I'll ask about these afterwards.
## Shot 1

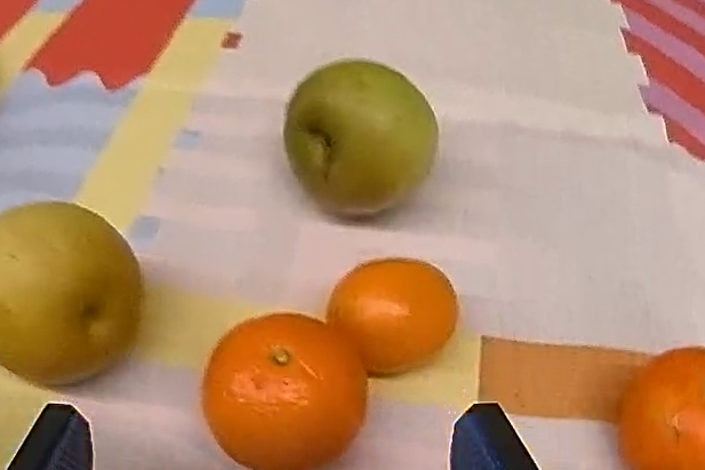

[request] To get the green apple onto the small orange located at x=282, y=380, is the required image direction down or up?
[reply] down
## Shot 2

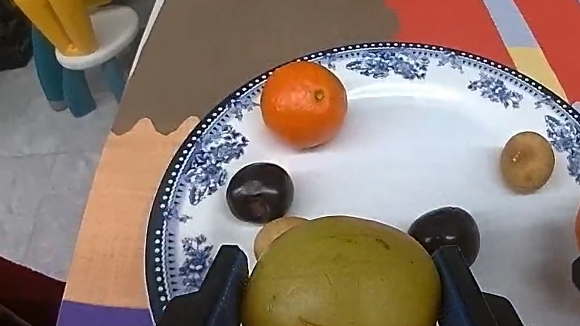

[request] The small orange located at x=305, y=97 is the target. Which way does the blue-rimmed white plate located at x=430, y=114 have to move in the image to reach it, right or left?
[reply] left
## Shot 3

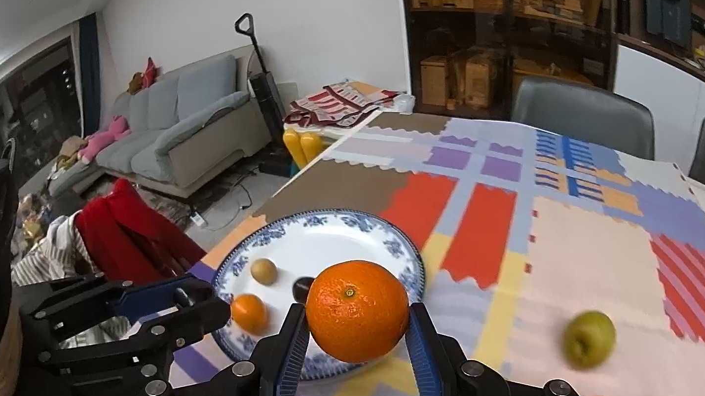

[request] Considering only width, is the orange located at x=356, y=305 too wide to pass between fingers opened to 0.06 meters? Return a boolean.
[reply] false
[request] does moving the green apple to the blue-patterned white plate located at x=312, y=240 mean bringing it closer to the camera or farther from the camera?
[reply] farther
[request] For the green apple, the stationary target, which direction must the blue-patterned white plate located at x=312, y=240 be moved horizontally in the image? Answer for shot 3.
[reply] right
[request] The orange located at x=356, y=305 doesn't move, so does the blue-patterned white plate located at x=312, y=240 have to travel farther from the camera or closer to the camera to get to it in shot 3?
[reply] closer
